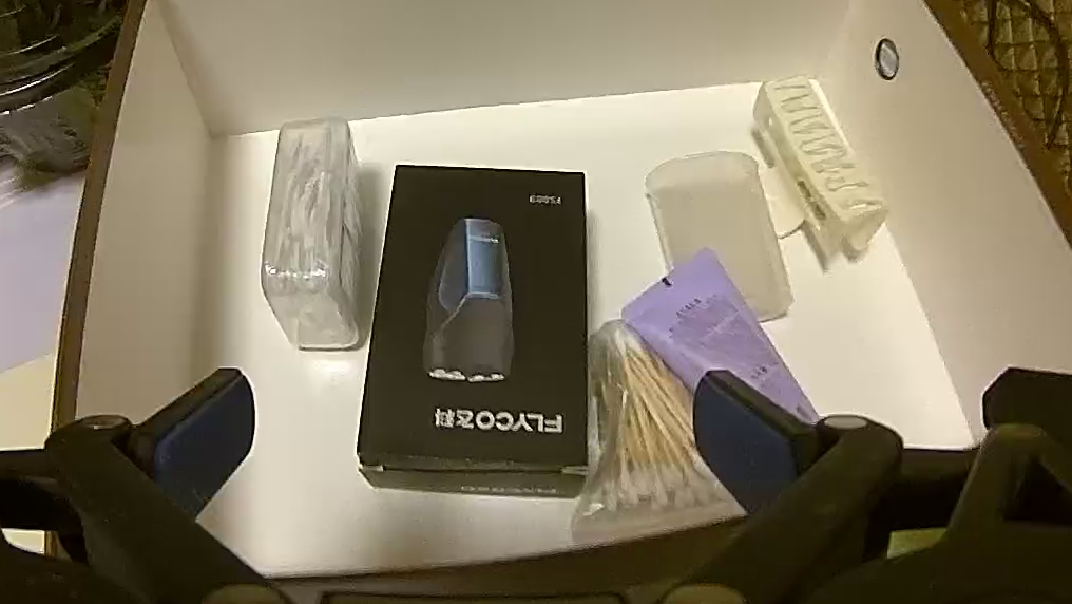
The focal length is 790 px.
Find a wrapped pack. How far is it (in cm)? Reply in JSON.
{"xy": [312, 247], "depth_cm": 29.0}
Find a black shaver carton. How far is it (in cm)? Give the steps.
Location: (481, 332)
Edge pixels: (372, 326), (585, 335)
Size in pixels = sqrt((585 - 372)^2 + (335 - 326)^2) = 213 px
Physical size ≈ 7.7 cm
Depth = focal length * physical size / size in pixels = 790 * 7.7 / 213 = 28.6 cm
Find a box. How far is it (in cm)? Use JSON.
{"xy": [861, 25], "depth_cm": 35.9}
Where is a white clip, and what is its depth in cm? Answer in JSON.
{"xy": [819, 163], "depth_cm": 33.0}
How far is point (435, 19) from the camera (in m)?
0.347
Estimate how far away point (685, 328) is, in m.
0.293
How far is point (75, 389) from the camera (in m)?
0.196
